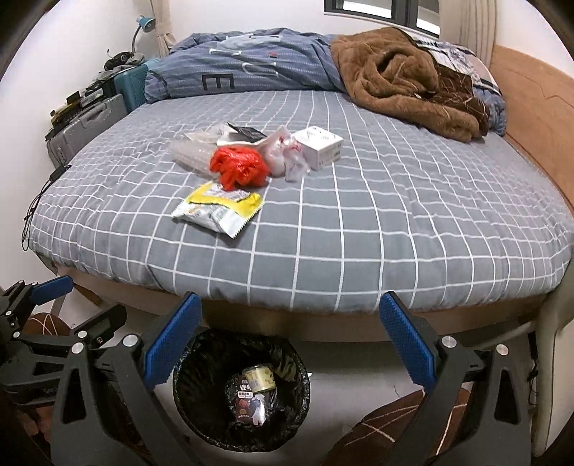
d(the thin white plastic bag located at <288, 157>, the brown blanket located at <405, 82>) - 65.7 cm
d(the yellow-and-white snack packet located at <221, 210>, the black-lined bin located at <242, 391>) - 52.9 cm
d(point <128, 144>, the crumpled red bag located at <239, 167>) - 48.6 cm
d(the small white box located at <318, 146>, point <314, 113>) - 32.9 cm
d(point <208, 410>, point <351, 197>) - 55.5 cm
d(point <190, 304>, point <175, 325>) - 1.7 cm
